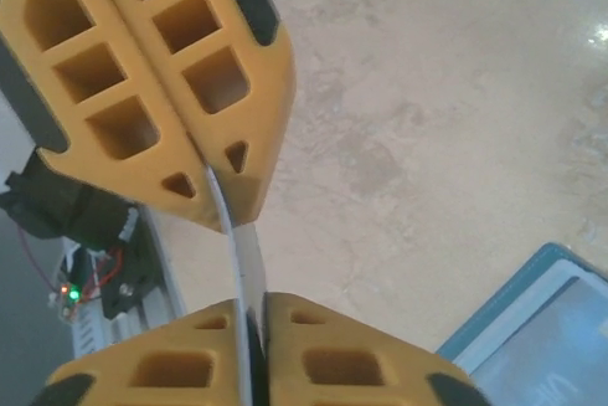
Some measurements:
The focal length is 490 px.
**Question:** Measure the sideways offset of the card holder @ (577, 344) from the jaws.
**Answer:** right: 15.9 cm

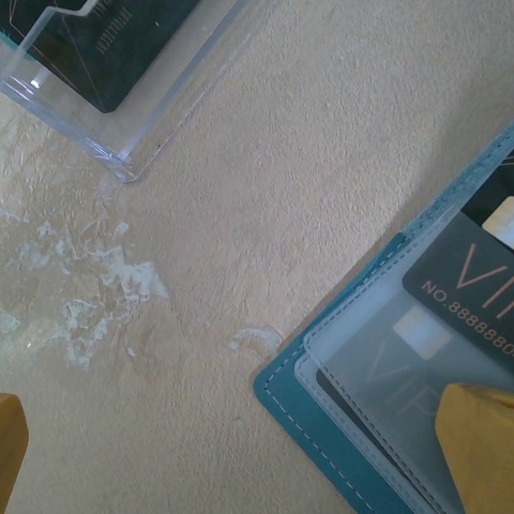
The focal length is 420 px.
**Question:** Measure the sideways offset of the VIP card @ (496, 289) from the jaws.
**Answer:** right: 6.2 cm

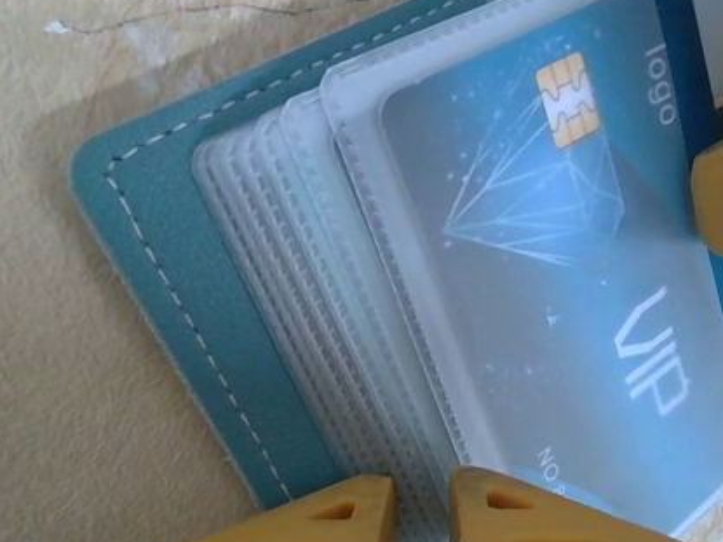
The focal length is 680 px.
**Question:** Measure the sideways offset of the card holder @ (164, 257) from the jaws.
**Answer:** left: 2.9 cm

